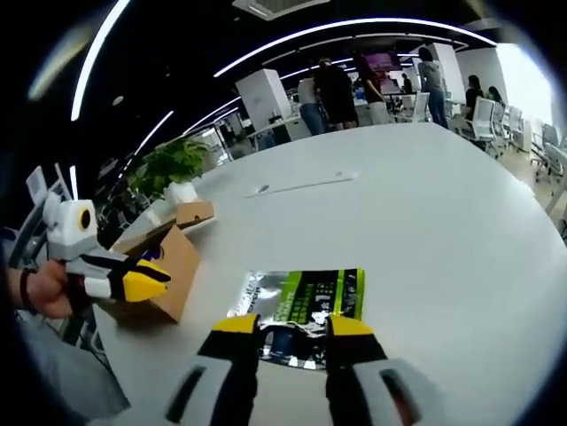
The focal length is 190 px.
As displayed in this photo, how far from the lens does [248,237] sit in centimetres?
34.5

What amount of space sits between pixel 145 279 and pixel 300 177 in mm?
423

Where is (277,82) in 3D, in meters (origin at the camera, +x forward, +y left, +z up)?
(4.471, 0.428, 4.481)

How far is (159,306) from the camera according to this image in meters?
0.20

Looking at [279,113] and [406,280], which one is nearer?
[406,280]

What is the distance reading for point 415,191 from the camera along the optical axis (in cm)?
27.4

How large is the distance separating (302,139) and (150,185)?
0.79m

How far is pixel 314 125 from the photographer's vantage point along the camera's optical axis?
2.44 metres

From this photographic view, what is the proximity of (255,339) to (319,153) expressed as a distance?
0.62m

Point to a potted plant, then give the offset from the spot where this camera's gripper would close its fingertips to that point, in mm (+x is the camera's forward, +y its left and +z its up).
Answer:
(168,164), offset (462, 496, 306)

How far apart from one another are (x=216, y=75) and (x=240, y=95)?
1564 mm

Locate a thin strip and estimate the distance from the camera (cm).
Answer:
(306, 186), 43.2 cm

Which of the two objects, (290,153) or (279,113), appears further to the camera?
(279,113)

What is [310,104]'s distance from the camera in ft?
7.29

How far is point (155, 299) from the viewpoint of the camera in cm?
19.9

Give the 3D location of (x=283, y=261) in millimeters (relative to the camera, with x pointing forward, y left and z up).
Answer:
(260, 11, -47)

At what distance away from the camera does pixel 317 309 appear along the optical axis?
7.14 inches

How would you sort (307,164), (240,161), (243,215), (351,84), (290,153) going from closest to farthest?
(243,215), (307,164), (290,153), (240,161), (351,84)

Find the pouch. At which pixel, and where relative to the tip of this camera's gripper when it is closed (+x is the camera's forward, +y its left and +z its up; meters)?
[306,306], offset (0.060, -0.004, -0.029)

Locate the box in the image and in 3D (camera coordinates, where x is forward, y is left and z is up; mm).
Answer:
[173, 266], at (261, 197, -64)

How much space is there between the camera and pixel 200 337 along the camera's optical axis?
193mm
